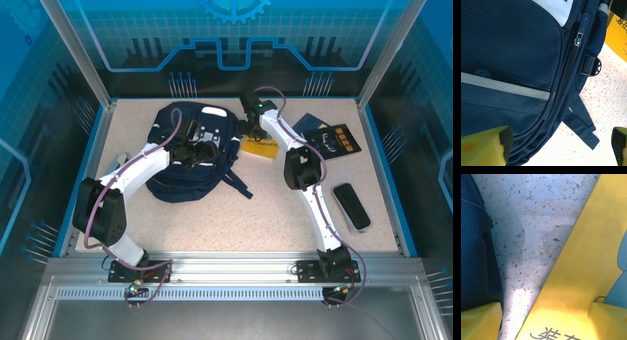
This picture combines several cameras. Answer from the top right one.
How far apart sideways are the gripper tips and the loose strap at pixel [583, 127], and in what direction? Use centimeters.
Right 4.1 cm
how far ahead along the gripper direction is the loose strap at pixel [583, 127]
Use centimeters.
Approximately 12.2 cm
